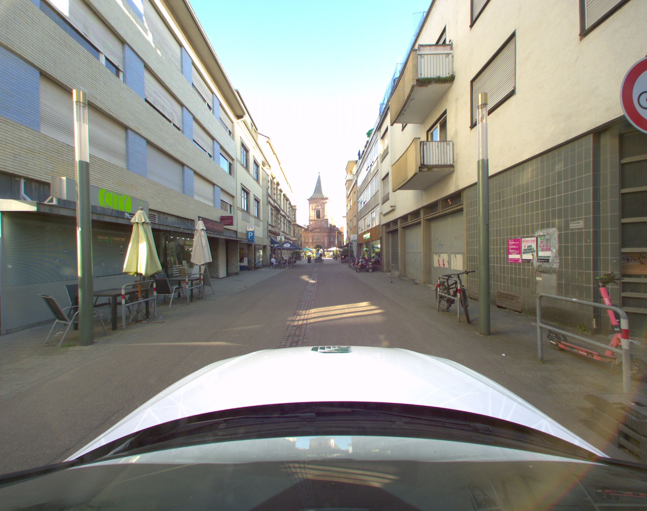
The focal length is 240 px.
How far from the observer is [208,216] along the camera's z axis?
13884 mm

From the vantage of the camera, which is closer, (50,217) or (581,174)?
(581,174)

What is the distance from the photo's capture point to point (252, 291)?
33.8 ft

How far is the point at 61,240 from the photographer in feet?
19.6

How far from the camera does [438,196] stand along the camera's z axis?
32.6 ft

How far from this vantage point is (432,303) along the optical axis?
732 centimetres

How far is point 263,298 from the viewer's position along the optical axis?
8529 mm

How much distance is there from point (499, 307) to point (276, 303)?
21.4 feet

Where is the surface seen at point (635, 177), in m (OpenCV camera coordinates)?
(5.26, -1.29, 4.14)

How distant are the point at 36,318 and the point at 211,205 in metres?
10.3

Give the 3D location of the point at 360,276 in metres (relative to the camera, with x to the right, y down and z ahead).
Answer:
(2.23, 1.52, 16.57)

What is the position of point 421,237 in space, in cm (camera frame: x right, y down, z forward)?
(462, -80, 1190)

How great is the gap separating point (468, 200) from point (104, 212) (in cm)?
1135

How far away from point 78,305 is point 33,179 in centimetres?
296

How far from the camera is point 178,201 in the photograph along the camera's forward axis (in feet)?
35.7

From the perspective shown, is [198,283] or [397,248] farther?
[397,248]

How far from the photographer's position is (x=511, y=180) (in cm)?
623

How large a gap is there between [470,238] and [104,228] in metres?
11.4

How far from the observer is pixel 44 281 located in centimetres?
559

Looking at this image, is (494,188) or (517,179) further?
(494,188)

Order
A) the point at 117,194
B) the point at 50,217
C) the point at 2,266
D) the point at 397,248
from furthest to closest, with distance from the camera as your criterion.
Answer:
1. the point at 397,248
2. the point at 117,194
3. the point at 50,217
4. the point at 2,266

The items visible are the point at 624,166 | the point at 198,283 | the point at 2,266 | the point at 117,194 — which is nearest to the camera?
the point at 624,166

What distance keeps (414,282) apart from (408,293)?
8.53ft
